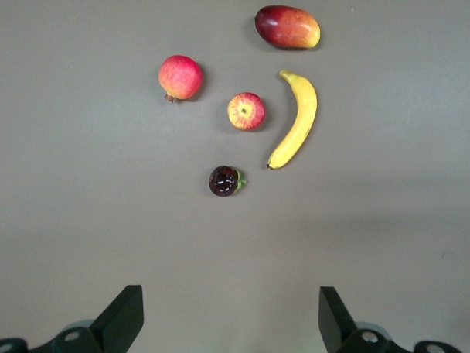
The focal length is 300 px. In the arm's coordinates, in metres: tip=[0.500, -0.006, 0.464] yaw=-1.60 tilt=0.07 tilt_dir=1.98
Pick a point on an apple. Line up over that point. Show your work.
Apple: pixel (246, 112)
Where the gripper would land: (259, 192)
Gap right in the picture ≈ -0.019 m
Gap up in the picture ≈ 0.156 m
Picture right, in the arm's axes = (cos(yaw), sin(yaw)) = (cos(-1.60), sin(-1.60)) = (-0.029, -1.000)
Picture up, in the arm's axes = (-sin(yaw), cos(yaw)) = (1.000, -0.029)
Move = gap right · picture right + gap up · picture up = -0.019 · (-0.029, -1.000) + 0.156 · (1.000, -0.029) = (0.157, 0.014) m
New position = tip + move = (0.500, -0.006) + (0.157, 0.014) = (0.657, 0.008) m
Length of the move = √(0.157² + 0.014²) = 0.158 m
Lined up before moving (within 0.02 m)? 0.158 ≥ 0.02, so no
